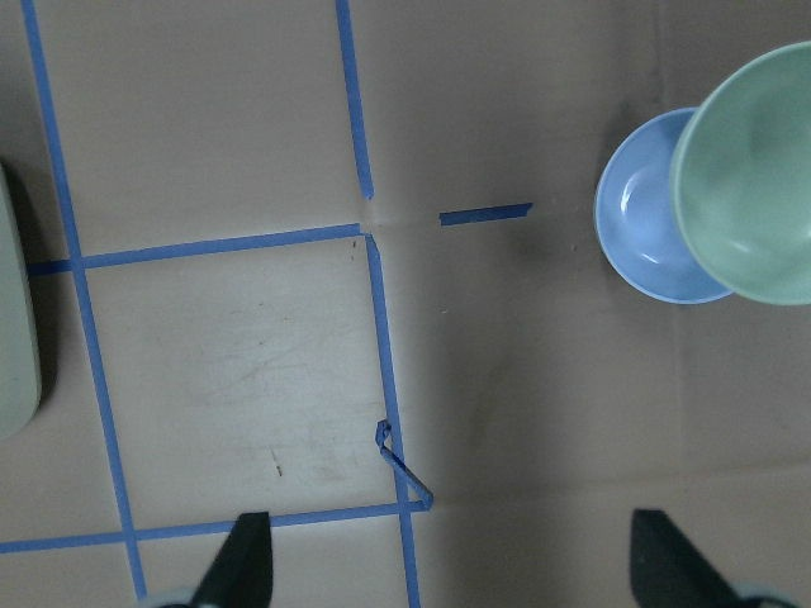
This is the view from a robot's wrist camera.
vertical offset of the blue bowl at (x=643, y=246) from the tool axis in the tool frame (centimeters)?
7.2 cm up in the wrist view.
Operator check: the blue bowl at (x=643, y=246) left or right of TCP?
The blue bowl at (x=643, y=246)? right.
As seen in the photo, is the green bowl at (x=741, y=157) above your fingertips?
Yes.
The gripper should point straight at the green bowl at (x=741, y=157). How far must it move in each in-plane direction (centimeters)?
19.8 cm right and 12.9 cm up, roughly.
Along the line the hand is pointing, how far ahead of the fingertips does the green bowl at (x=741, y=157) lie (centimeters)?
Close to 22.4 cm.
